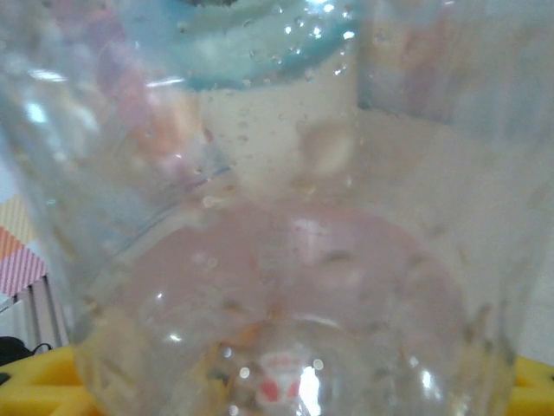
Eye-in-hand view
**Question:** From the camera, how far is the spot at pixel (540, 374) (cm)? Round it.
**Answer:** Approx. 6 cm

**Question:** What's the depth to the spot at pixel (528, 317) (cm)? Round it.
**Answer:** Approx. 35 cm

**Question:** If you stretched a string from the spot at pixel (548, 282) straight to the spot at pixel (528, 317), how long would it be (cm)? Round it.
**Answer:** Approx. 5 cm

**Question:** How far off is the spot at pixel (68, 376) from whoever took this picture (cm)? Round it.
**Answer:** Approx. 7 cm

**Question:** Is the spot at pixel (541, 295) less than 76 cm away from where the picture was taken? Return a boolean.
**Answer:** True

**Question:** I'd like to know the distance between the spot at pixel (68, 376) and the spot at pixel (546, 270). Use cm. Round it.
**Answer:** Approx. 46 cm

**Question:** Camera-to-spot at pixel (546, 270) range (cm)? Round it.
**Answer:** Approx. 37 cm

